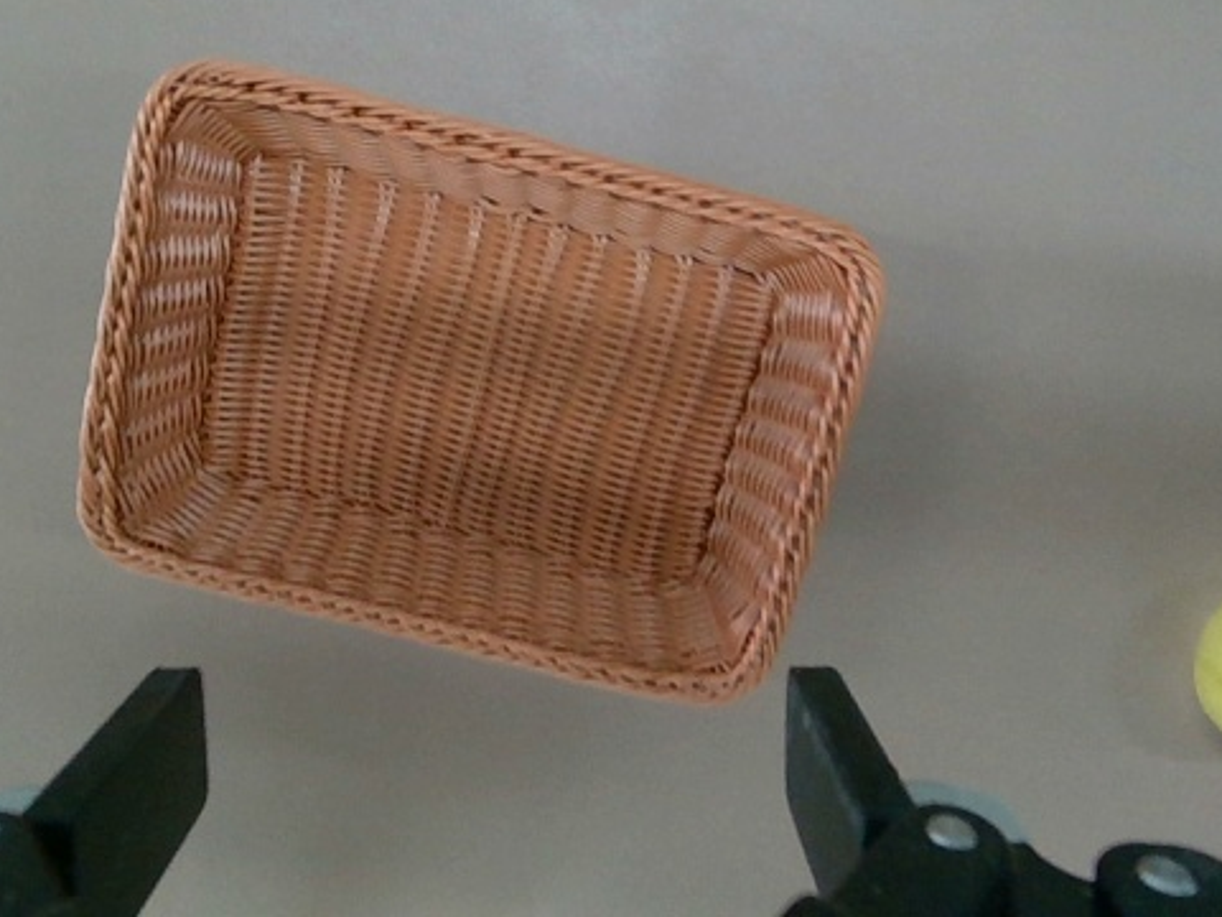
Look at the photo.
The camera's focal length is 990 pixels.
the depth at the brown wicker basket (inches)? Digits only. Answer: 20.2
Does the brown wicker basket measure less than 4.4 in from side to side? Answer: Nope.
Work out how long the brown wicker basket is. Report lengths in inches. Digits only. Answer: 13.5
